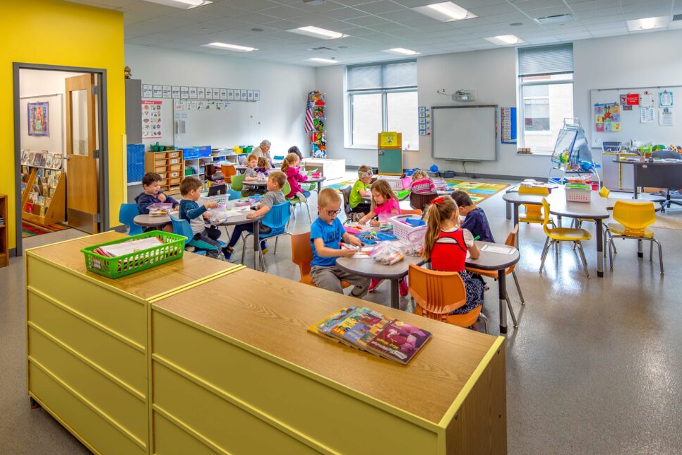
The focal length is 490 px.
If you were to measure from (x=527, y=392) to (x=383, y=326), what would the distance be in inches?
72.1

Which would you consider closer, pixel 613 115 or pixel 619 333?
pixel 619 333

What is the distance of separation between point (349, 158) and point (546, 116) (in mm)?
6009

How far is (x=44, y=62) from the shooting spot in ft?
20.3

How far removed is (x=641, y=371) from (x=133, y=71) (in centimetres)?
1067

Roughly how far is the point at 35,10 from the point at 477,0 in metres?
5.91

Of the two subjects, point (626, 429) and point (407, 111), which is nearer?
point (626, 429)

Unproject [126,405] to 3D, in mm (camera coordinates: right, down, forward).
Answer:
(-946, 782, 2168)

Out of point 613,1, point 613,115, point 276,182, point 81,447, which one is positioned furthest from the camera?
point 613,115

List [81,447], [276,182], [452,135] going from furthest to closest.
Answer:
[452,135] → [276,182] → [81,447]

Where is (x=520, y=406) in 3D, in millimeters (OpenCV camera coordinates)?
(1049, 1044, 2861)

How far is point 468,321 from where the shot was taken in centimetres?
312

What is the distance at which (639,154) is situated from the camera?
376 inches

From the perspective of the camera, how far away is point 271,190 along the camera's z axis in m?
5.67

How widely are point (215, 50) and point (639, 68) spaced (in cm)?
935

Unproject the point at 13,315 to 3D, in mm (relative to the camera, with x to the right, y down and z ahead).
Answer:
(-2833, 761, 4273)

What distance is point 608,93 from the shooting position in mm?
10769

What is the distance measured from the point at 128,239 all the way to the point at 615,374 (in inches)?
123

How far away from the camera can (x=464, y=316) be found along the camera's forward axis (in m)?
3.11

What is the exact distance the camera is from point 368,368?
1.45 m

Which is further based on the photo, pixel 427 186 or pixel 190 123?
pixel 190 123

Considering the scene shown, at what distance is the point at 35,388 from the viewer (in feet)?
9.39

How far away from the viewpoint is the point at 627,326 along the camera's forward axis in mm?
3936
